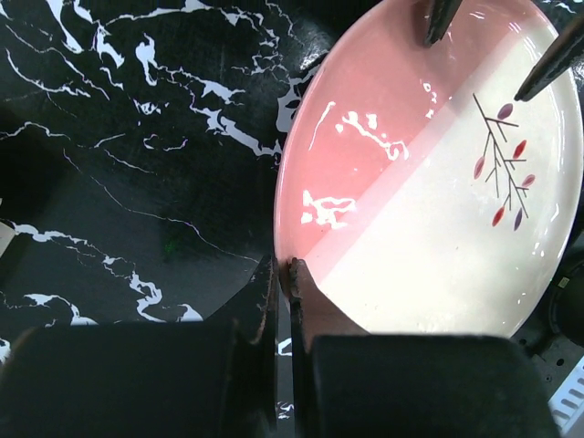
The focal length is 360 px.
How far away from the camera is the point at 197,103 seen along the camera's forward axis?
0.619 feet

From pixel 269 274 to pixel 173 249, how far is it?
10.1 centimetres

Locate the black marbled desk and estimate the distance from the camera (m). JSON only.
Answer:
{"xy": [137, 137], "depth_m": 0.188}

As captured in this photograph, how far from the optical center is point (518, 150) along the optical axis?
19.8cm

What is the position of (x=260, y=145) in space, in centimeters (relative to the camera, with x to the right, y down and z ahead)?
(-1.8, -4.3, 19.9)

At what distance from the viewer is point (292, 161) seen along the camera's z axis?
0.136 metres

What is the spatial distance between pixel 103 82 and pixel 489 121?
7.90 inches

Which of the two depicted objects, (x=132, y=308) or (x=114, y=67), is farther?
(x=132, y=308)

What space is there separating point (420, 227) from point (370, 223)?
3.3cm

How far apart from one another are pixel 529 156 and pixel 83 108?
24.5 centimetres

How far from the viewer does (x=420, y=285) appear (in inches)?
7.50

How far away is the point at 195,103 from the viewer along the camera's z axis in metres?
0.189

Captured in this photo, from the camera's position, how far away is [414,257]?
0.606ft

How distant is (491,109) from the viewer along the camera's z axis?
183mm

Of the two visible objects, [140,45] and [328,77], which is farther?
[140,45]

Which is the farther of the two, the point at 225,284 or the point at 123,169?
the point at 225,284

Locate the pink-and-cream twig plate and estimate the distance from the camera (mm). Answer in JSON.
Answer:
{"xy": [429, 201], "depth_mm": 181}

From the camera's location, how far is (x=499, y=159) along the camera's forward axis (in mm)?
194

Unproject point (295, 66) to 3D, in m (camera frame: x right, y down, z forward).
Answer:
(0.001, -0.084, 0.191)
